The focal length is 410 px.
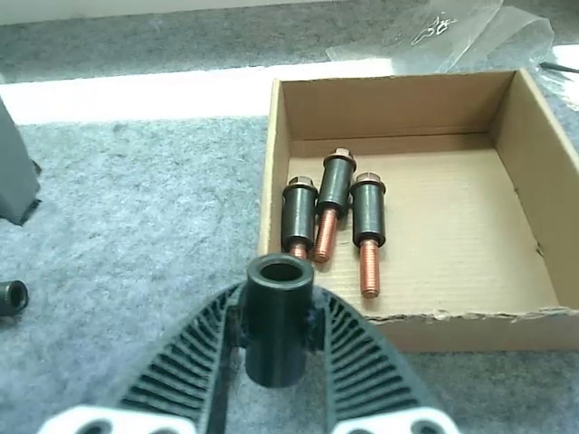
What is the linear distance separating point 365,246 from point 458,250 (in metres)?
0.05

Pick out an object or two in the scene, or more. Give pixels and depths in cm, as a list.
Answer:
- black sleeve [276,348]: 11.3 cm

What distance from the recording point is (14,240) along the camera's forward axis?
24.9 cm

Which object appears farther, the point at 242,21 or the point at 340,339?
the point at 242,21

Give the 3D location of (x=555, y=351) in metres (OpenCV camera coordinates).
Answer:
(0.122, 0.064, 0.195)

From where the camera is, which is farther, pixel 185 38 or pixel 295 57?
pixel 185 38

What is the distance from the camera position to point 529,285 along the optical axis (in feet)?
0.70

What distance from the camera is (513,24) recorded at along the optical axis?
304mm

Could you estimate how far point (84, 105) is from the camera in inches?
12.94

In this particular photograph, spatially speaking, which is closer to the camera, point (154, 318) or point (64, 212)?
point (154, 318)

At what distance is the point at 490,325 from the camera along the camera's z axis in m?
0.16

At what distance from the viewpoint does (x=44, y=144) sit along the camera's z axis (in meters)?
0.30

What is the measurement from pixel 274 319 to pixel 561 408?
0.502ft

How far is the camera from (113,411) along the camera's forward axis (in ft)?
0.24

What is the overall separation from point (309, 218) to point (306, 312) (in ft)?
0.39

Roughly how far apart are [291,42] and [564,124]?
23.0 cm

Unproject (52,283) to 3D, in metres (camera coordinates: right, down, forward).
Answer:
(-0.139, 0.037, 0.230)

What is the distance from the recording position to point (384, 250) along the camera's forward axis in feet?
0.76
